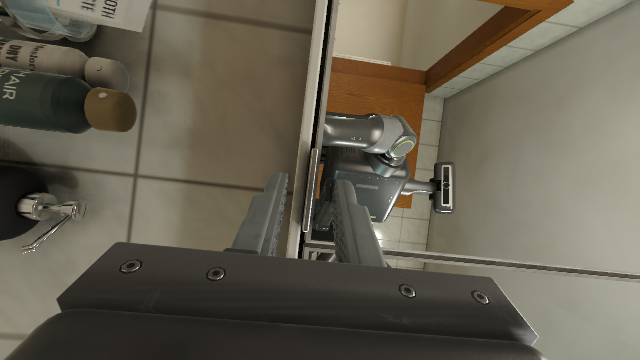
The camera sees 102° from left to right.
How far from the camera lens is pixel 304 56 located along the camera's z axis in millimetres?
322

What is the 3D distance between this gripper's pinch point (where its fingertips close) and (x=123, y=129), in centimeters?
18.2

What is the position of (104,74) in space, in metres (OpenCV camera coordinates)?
(-0.201, -0.098, 0.244)

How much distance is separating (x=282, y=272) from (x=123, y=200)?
325 millimetres

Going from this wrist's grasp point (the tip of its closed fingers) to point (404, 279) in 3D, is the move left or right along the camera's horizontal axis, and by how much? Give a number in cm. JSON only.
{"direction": "right", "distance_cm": 3.0}

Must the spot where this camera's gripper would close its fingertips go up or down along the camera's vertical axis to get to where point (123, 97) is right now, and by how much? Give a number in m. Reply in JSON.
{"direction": "up", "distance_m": 0.076}

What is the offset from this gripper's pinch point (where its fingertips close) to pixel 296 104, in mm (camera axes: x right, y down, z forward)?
(-23, -99, 159)

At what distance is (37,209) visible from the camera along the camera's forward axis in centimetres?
25.1

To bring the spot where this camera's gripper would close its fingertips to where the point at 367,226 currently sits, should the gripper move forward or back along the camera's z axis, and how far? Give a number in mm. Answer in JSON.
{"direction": "back", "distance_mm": 45}

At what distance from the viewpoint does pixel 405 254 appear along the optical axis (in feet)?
0.657

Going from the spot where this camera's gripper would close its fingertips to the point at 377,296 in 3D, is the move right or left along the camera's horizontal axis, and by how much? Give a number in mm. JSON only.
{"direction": "right", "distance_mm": 21}

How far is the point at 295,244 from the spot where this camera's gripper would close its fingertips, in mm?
45

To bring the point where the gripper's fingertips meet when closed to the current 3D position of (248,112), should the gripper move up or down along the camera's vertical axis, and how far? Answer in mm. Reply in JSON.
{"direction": "up", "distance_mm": 88}

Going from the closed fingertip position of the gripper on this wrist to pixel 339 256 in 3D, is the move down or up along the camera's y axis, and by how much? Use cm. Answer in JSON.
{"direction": "down", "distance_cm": 2.7}

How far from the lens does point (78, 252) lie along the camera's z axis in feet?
1.004

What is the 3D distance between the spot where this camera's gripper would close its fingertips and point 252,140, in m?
0.181

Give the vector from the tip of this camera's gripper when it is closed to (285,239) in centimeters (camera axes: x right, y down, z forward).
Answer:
(-3.6, 6.7, 16.1)

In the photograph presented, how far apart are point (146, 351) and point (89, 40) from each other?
39.6 centimetres

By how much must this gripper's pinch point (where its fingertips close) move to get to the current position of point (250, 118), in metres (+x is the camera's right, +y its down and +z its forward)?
(-0.078, -0.081, 0.155)

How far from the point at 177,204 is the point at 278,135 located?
14.6cm
